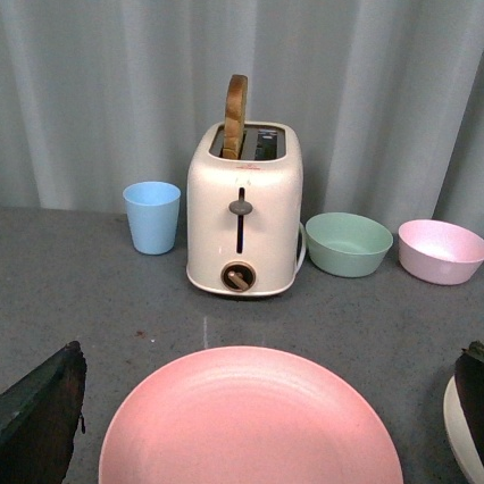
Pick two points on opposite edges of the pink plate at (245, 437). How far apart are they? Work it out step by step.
Real span ≈ 23.0 cm
Edges: (105, 437), (390, 437)
Span in the image = 390 − 105 = 285 px
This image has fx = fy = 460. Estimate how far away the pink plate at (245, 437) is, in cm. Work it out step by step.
Depth = focal length × real span ÷ span in the image = 460 × 23.0 ÷ 285 = 37.1 cm
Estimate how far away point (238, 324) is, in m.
0.527
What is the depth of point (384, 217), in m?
0.723
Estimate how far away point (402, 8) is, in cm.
58.2
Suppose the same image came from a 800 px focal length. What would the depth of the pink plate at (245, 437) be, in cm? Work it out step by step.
Depth = focal length × real span ÷ span in the image = 800 × 23.0 ÷ 285 = 64.6 cm
